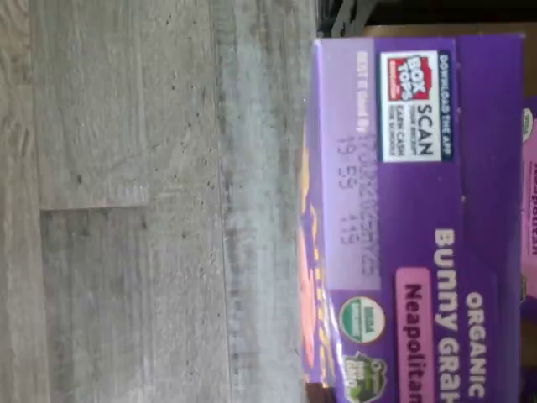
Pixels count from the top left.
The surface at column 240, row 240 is 0.0 cm above the floor.
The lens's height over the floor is 41.1 cm.
